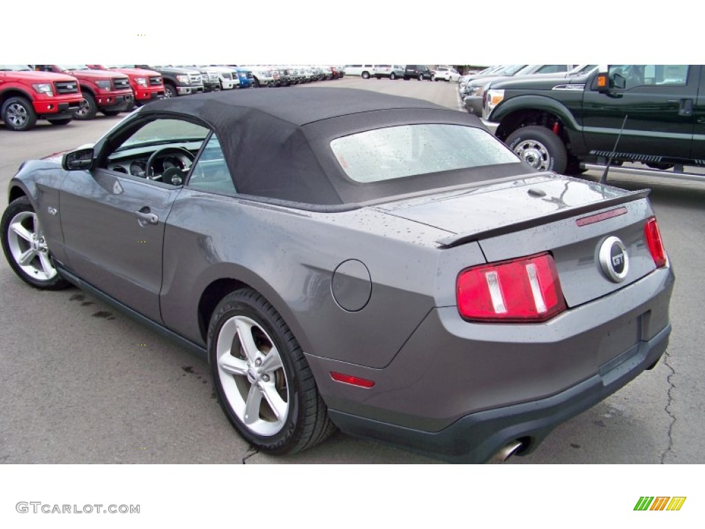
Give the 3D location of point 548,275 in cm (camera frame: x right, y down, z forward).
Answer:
(71, 4, 228)

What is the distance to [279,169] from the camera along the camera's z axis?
2.92 m

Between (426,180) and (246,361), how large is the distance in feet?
3.94

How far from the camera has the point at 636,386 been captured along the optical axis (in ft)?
11.5

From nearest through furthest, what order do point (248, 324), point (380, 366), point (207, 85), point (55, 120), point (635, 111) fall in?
point (380, 366) < point (248, 324) < point (635, 111) < point (55, 120) < point (207, 85)

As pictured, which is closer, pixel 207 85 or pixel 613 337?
pixel 613 337

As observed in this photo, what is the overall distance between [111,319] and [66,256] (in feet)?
1.71

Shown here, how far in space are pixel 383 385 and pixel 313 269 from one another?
1.71 feet

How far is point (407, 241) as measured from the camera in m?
2.30

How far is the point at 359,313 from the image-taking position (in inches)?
92.0

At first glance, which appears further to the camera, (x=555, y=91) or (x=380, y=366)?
(x=555, y=91)

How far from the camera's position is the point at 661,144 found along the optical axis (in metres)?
7.60

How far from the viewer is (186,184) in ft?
10.9

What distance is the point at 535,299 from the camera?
7.35 ft

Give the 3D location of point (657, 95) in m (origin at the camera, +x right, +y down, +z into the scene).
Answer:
(3.66, -2.03, 7.55)

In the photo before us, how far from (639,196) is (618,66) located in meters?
5.83

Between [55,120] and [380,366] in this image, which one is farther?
[55,120]

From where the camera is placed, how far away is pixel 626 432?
10.0 ft

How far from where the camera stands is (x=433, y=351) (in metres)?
2.20

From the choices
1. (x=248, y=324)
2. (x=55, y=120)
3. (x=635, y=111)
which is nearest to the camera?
(x=248, y=324)

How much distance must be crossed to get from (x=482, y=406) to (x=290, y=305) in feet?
2.73

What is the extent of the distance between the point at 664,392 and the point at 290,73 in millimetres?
35990

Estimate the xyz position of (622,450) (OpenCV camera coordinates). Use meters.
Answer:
(1.25, 0.86, 2.91)
